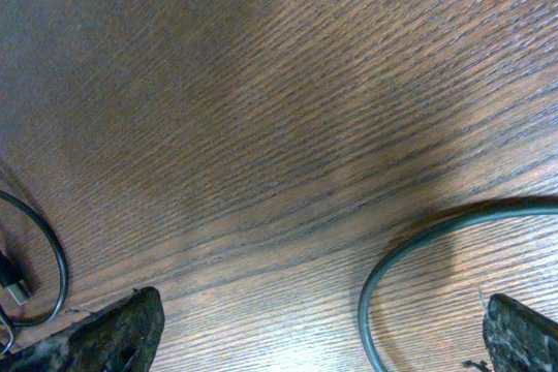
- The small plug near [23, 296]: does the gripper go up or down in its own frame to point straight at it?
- down
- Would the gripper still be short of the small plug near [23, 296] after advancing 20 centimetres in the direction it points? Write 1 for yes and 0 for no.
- 0
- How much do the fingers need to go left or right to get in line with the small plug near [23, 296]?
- 18.5 centimetres to the left
